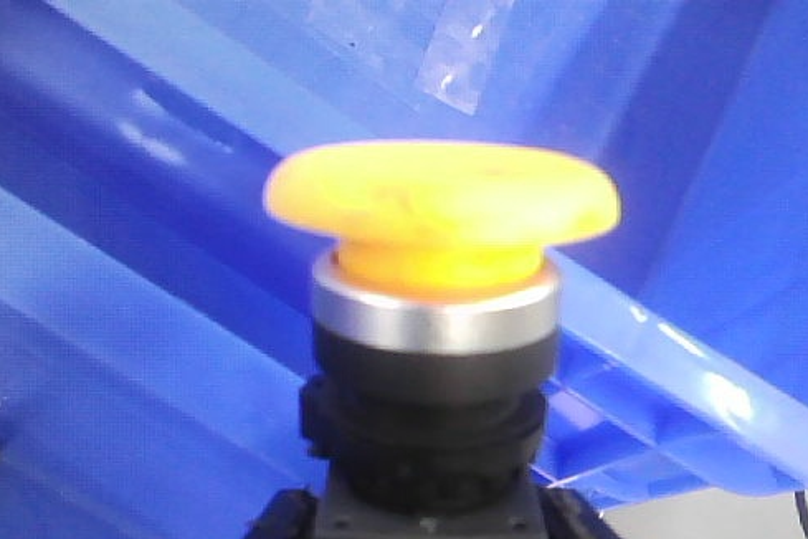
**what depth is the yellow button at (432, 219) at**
About 8.7 centimeters

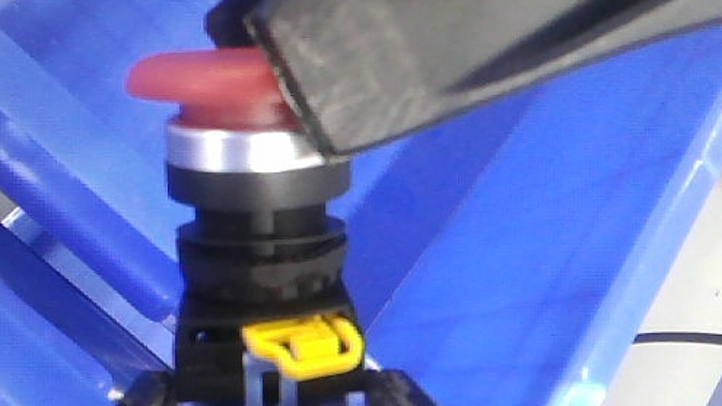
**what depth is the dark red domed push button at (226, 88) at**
About 10.3 centimeters

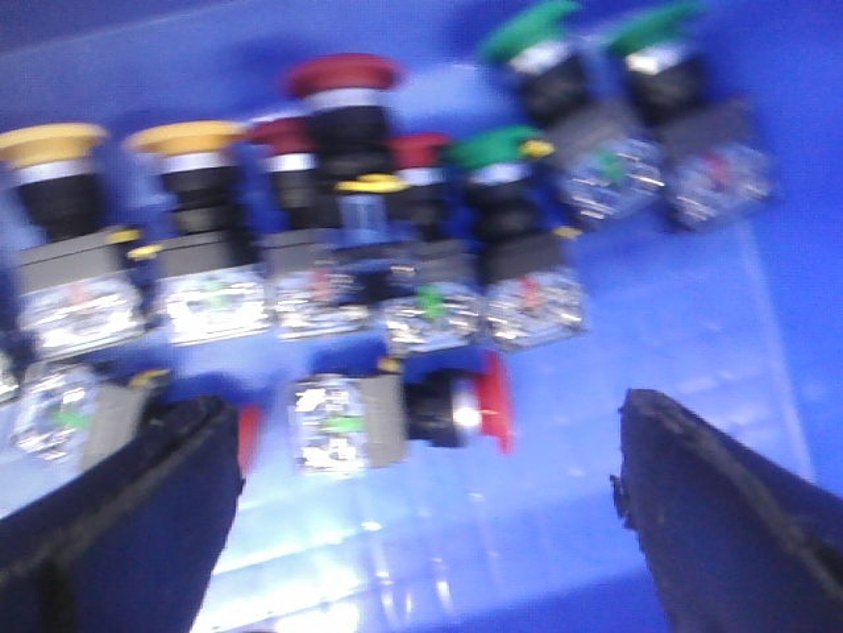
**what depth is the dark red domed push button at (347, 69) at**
About 20.2 centimeters

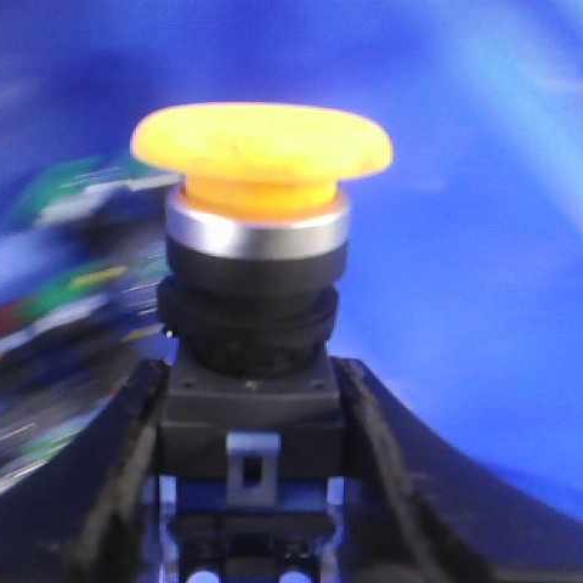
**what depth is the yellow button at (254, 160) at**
About 9.0 centimeters

